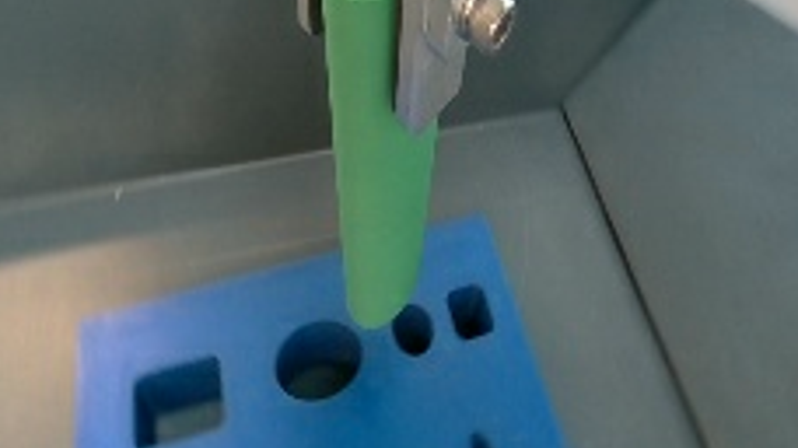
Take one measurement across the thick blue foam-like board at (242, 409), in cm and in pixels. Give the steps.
Real size: about 23.2 cm
Edge pixels: (78, 409), (547, 409)
Size in the image = 547 - 78 = 469 px
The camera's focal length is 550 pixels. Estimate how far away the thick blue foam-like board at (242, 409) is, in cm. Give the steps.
Depth = focal length * real size / size in the image = 550 * 23.2 / 469 = 27.2 cm
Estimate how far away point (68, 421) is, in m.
0.306
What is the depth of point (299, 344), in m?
0.297
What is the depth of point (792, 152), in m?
0.315
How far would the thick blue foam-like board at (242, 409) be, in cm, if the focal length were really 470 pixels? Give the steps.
Depth = focal length * real size / size in the image = 470 * 23.2 / 469 = 23.2 cm
